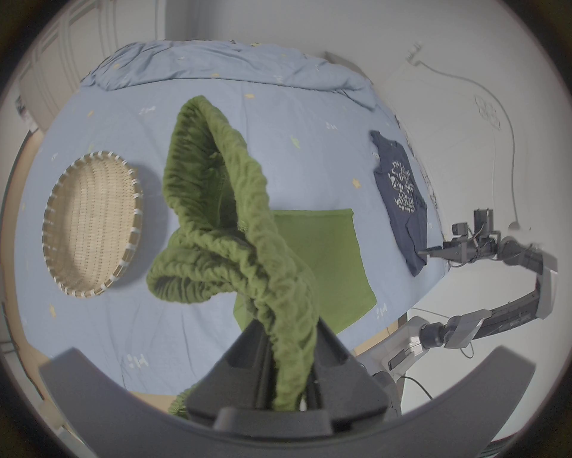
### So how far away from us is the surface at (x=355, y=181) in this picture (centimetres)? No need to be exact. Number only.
46

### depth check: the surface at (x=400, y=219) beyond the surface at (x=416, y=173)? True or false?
False.

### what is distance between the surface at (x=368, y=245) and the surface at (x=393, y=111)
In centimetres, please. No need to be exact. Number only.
113

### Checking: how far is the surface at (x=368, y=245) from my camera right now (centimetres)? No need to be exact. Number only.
41

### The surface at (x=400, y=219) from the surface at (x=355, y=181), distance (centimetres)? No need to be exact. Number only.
23

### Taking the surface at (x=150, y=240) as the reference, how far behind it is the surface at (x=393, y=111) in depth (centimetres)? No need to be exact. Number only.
56

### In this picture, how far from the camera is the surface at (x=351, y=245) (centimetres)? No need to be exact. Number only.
37

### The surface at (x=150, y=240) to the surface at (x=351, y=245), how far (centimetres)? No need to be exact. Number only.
45

